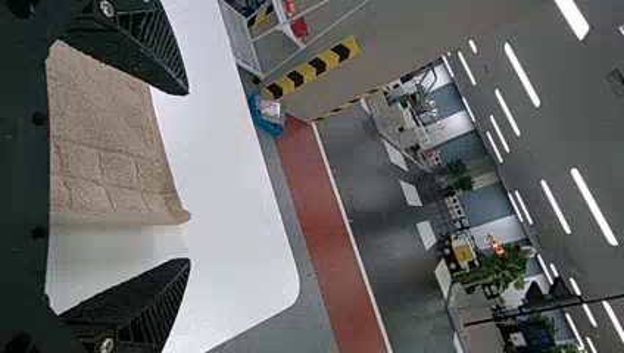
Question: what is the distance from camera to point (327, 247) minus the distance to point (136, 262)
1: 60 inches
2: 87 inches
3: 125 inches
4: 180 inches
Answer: 2

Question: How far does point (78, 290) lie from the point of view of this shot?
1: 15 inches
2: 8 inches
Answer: 2

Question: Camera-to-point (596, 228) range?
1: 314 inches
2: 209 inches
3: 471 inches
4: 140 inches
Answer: 2

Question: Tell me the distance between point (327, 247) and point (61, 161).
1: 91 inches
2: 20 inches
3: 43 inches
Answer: 1

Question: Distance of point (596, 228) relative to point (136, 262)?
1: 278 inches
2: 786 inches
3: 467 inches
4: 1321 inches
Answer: 1

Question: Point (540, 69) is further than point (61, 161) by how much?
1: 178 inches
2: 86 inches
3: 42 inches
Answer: 1

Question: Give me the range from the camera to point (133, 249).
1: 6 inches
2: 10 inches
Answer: 2

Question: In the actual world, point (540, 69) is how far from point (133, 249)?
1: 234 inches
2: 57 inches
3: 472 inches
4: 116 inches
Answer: 1

